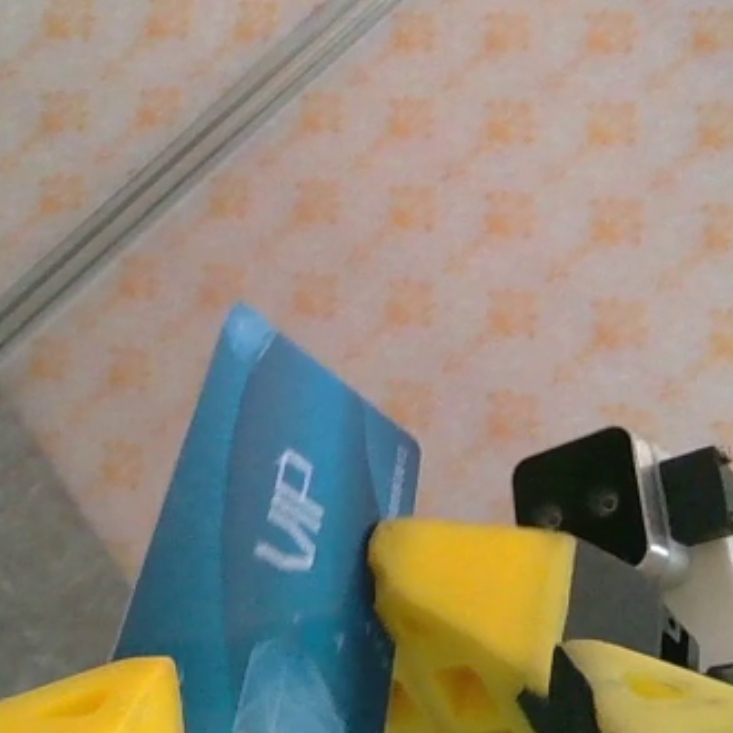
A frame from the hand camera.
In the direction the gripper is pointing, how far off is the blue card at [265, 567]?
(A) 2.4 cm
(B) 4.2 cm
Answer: (B) 4.2 cm
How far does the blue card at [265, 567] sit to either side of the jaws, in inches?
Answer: 0.7 in left
